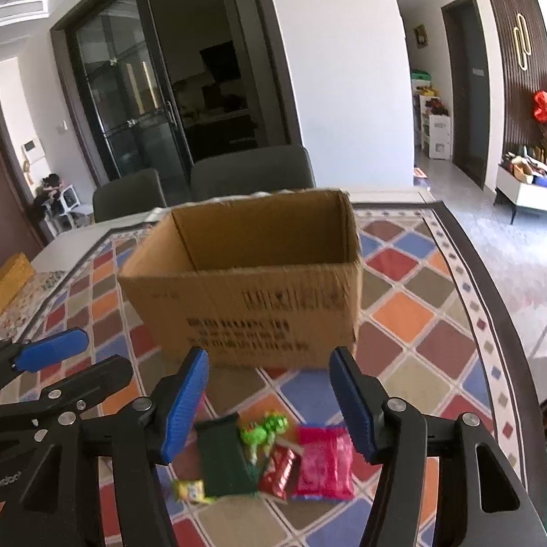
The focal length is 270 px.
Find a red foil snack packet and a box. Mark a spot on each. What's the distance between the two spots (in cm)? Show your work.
Red foil snack packet: pixel (275, 476), depth ≈ 19.2 cm
Box: pixel (258, 280), depth ≈ 20.5 cm
Offset across the image ≈ 17.3 cm
Depth offset = 20.5 − 19.2 = 1.3 cm
Distance = √(offset across the image² + depth offset²) = √(17.3² + 1.3²) = 17.3 cm
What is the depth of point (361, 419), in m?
0.074
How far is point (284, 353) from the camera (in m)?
0.267
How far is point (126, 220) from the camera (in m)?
0.808
